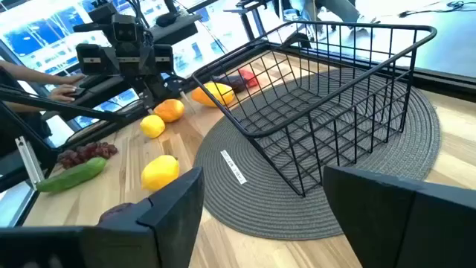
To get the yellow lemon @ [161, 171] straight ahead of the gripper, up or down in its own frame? down
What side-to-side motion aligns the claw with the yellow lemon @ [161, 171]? 14.3 centimetres left
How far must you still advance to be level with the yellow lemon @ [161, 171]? 24.5 centimetres
